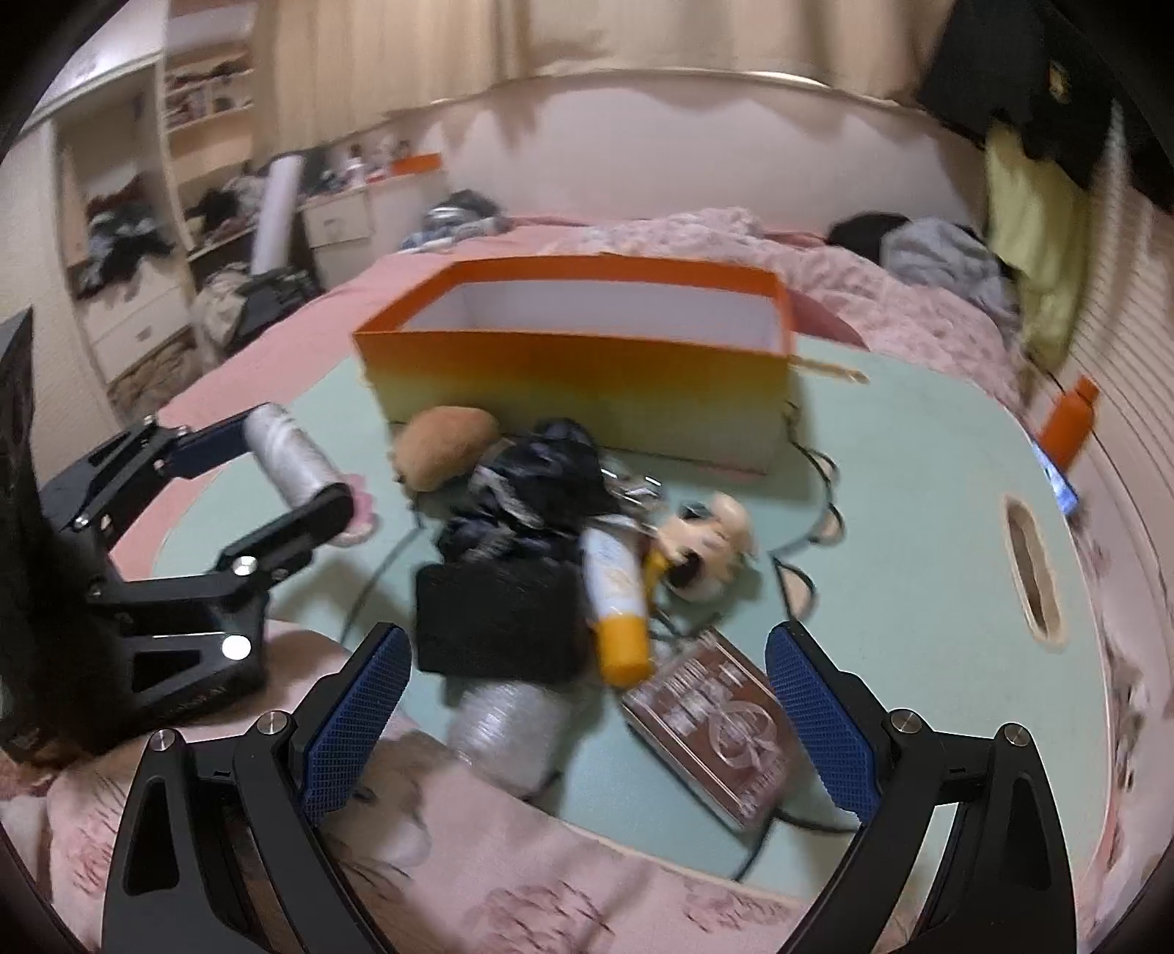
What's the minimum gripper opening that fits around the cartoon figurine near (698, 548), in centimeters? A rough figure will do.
Just about 4 cm.
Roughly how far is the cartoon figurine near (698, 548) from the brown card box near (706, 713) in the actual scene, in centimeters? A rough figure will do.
Around 6 cm.
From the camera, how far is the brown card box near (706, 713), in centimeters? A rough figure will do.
Roughly 12 cm.
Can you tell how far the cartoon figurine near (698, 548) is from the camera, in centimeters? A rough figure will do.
Roughly 15 cm from the viewpoint.
